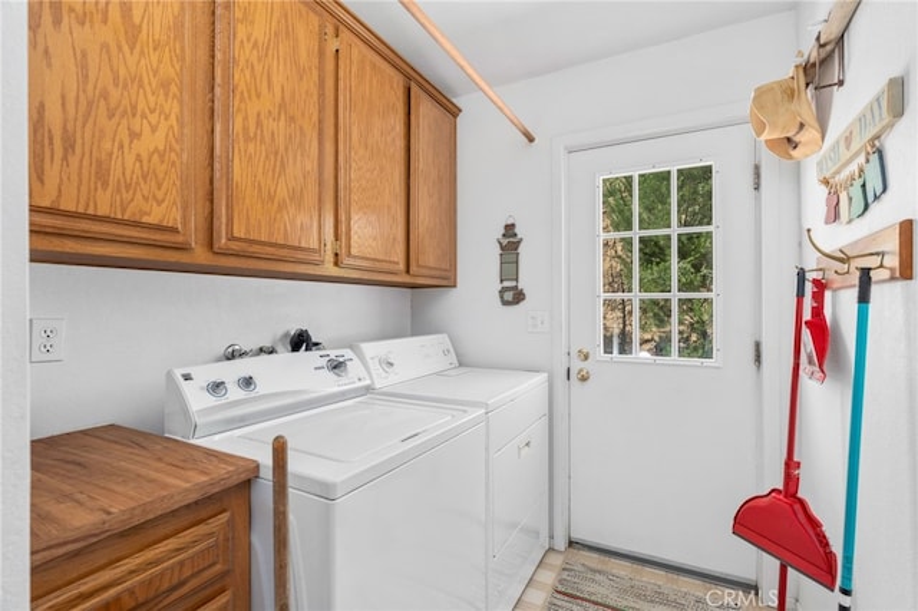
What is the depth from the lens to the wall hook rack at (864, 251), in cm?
103.5
